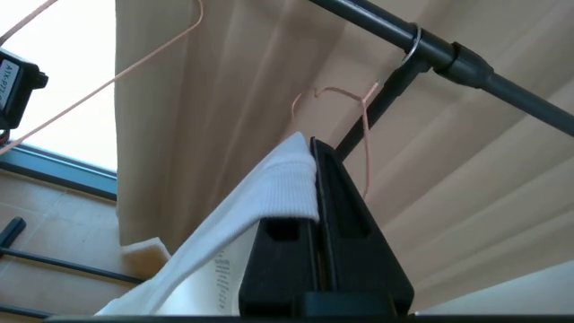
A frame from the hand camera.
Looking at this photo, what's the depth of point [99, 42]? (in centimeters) Along the camera's viewing axis, point [99, 42] is 87.5 cm out.
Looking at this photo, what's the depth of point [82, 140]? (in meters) Point [82, 140] lies at roughly 1.176 m from the camera.
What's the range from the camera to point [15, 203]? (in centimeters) Measured from the camera, point [15, 203] is 109.9 cm away.
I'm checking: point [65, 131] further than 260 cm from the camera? Nope
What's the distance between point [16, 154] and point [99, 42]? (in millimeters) A straight line from point [16, 154] to point [99, 42] would be 703 mm long.
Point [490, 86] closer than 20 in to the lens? Yep
